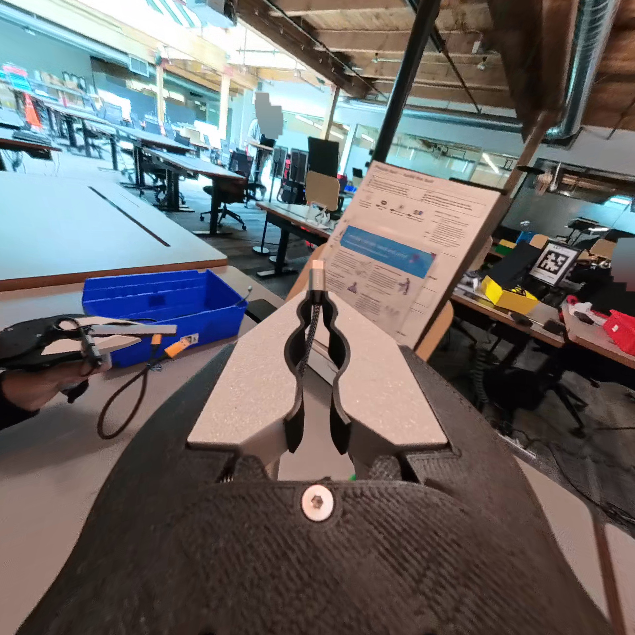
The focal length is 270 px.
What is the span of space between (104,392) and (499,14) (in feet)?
13.14

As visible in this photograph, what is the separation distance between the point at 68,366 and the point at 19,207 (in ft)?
3.63

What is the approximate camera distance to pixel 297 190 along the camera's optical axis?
4.37 m

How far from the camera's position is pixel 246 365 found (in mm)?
85

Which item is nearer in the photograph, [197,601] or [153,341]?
[197,601]

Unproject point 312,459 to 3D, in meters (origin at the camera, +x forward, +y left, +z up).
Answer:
(0.472, 0.010, -0.252)

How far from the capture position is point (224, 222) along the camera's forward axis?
4.24 meters

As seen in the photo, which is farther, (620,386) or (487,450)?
(620,386)

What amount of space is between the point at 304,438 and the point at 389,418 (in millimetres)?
481

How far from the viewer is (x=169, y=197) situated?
390.4cm

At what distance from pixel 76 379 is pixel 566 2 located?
14.430 ft

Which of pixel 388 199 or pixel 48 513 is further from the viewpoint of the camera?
pixel 388 199

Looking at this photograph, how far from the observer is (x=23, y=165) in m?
3.39

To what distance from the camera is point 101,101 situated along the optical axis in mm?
4899

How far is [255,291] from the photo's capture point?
3.125 feet

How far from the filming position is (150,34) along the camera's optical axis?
15.356 feet

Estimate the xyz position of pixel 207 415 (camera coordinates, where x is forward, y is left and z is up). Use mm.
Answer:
(70, 29, -26)
